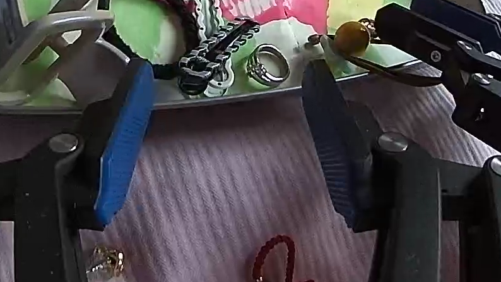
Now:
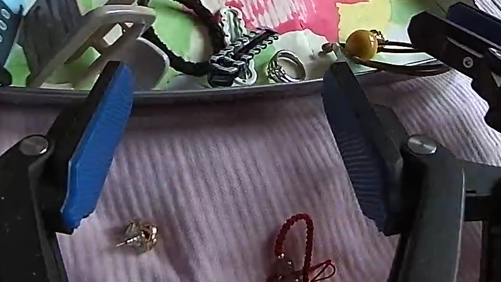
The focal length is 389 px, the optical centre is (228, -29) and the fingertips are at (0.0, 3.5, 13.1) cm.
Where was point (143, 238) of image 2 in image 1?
[110, 264]
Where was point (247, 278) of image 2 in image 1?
out of view
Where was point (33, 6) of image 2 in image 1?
out of view
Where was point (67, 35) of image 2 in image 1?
[11, 45]
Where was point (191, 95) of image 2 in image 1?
[159, 105]
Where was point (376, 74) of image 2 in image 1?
[368, 73]
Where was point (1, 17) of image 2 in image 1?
out of view
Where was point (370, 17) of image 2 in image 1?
[362, 1]
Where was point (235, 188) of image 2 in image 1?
[209, 206]
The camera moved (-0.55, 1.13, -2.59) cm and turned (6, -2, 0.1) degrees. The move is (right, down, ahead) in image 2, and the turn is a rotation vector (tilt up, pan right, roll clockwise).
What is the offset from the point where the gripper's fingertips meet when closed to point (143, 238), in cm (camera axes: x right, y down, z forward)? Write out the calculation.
Match in image 1: (110, 264)
Lens distortion: too large to triangulate
Depth ≈ 11.8 cm
Right of the camera ≈ -3.2 cm
Down from the camera ≈ 10.0 cm
Offset = (right, down, depth) − fingertips = (-3.2, 10.0, 11.8) − (0.0, 3.5, 13.1) = (-3.2, 6.5, -1.3) cm
Between the fingers? no
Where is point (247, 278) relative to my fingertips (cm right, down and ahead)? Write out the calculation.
Match in image 1: out of view, so can't triangulate
Depth ≈ 11.5 cm
Right of the camera ≈ 0.7 cm
Down from the camera ≈ 11.8 cm
Offset = (right, down, depth) − fingertips = (0.7, 11.8, 11.5) − (0.0, 3.5, 13.1) = (0.7, 8.3, -1.6) cm
Between the fingers? no
